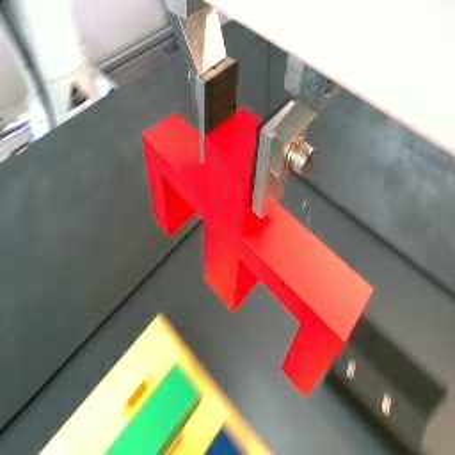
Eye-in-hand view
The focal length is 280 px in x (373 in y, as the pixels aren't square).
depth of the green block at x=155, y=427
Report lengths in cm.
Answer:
28.1 cm
